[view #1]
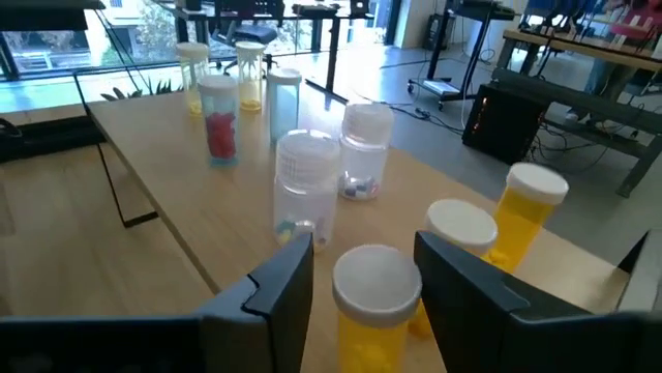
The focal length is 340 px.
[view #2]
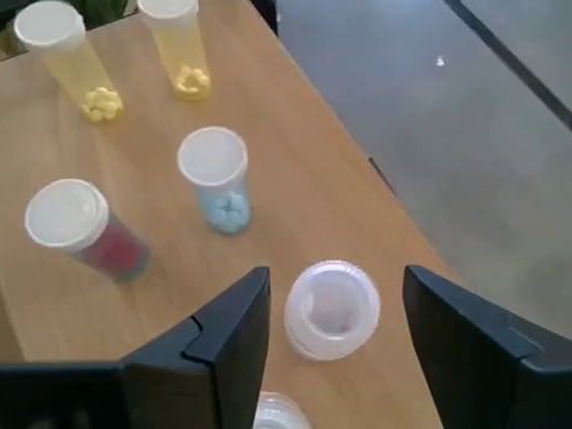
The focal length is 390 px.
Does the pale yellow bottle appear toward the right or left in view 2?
left

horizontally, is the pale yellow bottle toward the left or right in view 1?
right

